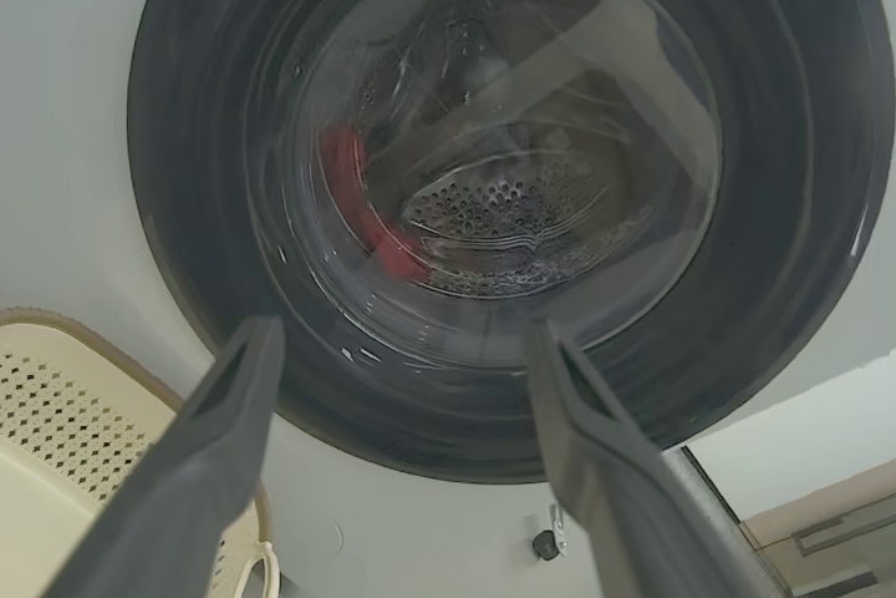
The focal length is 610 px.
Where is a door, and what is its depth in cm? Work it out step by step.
Position in the image: (202, 111)
Edge pixels: (127, 141), (892, 141)
Span in the image = 892 - 127 = 765 px
Actual span ≈ 41.9 cm
Distance = focal length * actual span / span in the image = 610 * 41.9 / 765 = 33.4 cm
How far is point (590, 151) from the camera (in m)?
0.419
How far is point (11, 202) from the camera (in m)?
0.401
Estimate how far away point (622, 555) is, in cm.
6.1
